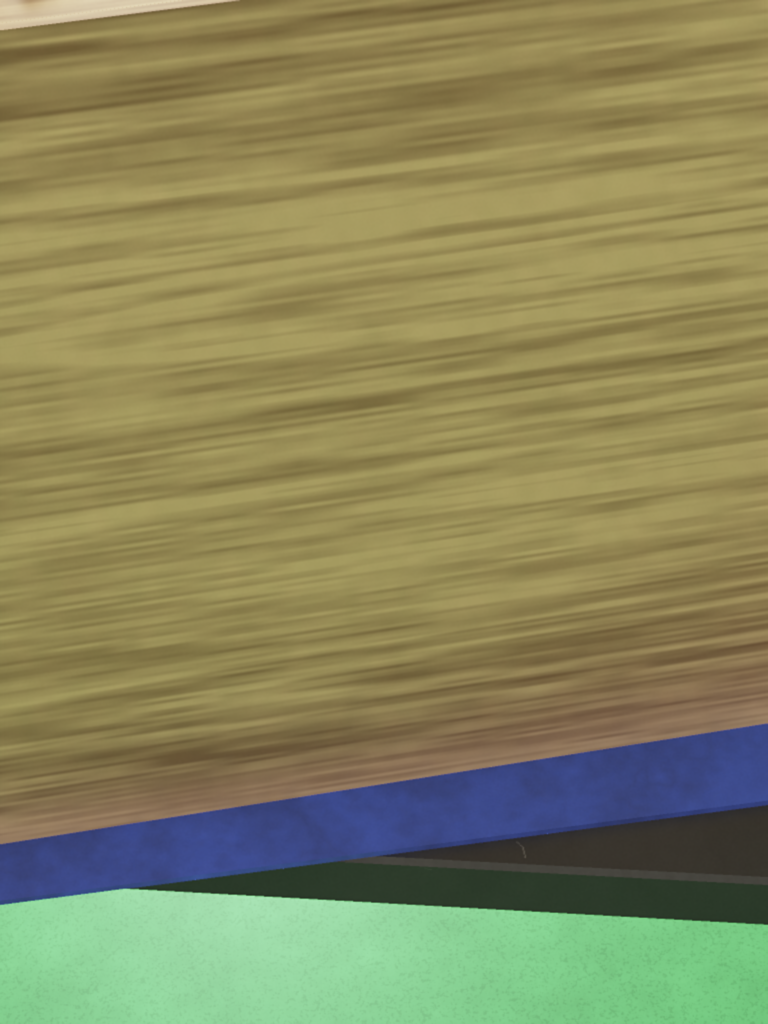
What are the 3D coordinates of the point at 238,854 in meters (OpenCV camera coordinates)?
(-0.054, 0.126, 0.778)

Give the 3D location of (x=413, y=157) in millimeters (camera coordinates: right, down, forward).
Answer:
(9, -104, 618)

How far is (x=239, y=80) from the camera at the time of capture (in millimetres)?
592

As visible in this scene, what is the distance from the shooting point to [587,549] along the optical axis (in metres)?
0.735

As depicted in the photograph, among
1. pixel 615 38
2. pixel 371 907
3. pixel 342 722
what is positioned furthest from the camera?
pixel 371 907

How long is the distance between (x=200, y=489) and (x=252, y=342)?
6.1cm

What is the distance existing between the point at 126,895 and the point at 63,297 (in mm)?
1047

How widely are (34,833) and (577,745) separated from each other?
8.14 inches

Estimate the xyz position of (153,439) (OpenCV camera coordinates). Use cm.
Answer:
(-7.3, -2.3, 67.2)

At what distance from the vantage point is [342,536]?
0.713m

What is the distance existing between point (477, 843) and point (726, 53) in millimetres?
312

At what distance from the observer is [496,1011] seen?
4.971 ft

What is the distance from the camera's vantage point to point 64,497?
68.2cm

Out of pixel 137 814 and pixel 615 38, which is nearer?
pixel 615 38

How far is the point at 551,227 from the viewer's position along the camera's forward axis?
64.2 cm

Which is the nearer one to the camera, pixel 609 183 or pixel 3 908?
pixel 609 183

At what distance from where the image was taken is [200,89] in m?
0.592

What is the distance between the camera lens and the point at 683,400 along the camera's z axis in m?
0.697

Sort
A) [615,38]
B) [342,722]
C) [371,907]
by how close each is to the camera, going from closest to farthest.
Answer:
[615,38], [342,722], [371,907]

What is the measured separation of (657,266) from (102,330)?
6.81 inches

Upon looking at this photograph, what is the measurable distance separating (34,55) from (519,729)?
33.2 cm

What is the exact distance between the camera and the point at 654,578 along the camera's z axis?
0.750 metres
